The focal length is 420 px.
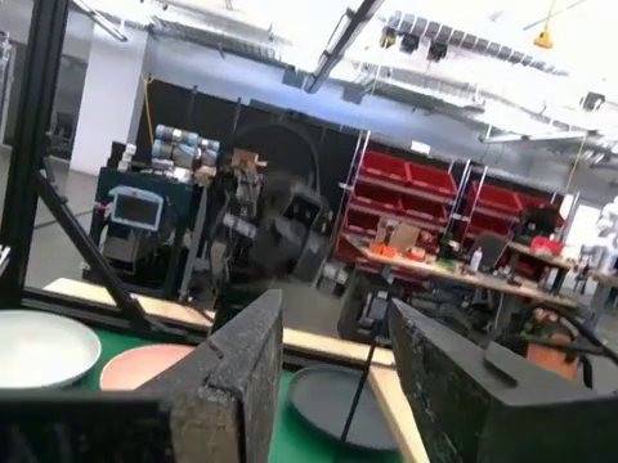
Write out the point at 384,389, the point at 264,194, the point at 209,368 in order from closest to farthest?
the point at 209,368, the point at 384,389, the point at 264,194

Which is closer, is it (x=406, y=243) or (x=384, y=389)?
(x=384, y=389)

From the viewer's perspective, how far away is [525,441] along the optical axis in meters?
0.05

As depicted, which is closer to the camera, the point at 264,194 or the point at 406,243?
the point at 264,194

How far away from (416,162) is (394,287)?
1.47 meters

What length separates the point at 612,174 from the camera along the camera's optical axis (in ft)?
15.46

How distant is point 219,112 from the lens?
14.094ft

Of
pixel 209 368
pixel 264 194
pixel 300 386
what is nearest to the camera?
pixel 209 368

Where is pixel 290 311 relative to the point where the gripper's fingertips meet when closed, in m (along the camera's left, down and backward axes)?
(0.156, 0.610, -3.154)

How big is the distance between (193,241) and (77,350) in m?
2.21

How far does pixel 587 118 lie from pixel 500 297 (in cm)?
225.3

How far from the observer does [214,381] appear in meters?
0.06

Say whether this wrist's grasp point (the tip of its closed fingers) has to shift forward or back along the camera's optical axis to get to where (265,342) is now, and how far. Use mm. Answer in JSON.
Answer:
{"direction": "back", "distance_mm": 32}

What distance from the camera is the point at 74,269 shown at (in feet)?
8.77

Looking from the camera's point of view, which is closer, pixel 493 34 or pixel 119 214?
pixel 119 214

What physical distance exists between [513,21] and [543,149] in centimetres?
195.8

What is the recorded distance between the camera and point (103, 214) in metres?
2.50

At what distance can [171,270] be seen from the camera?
267.0cm

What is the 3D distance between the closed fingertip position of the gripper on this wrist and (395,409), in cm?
31.1

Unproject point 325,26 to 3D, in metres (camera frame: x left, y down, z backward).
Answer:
(-0.146, -1.919, -3.902)

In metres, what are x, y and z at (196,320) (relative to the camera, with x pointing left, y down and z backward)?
(0.205, 0.162, -0.746)

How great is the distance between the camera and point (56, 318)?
0.60 metres

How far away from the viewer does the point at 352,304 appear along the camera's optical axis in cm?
308.0

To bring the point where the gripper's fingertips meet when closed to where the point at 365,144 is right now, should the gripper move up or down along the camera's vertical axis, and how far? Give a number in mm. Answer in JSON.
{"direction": "up", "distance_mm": 828}

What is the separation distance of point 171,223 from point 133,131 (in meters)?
2.50

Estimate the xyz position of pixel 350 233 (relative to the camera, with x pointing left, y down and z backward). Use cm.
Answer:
(-38.6, 1.8, -394.1)

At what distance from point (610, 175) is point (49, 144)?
18.237 ft
